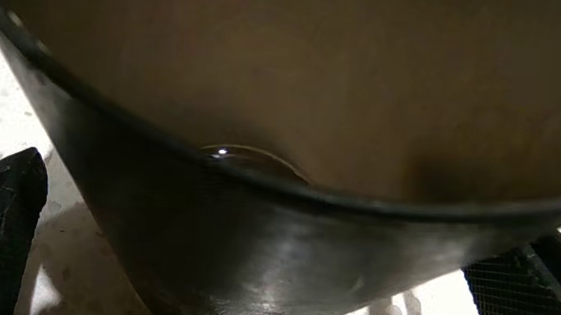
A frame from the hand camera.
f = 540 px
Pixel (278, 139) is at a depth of 5.2 inches.
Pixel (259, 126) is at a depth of 5.1 inches.
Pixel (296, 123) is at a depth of 4.9 inches.
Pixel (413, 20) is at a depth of 3.7 inches.
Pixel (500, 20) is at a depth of 3.3 inches.
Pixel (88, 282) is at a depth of 5.4 inches.
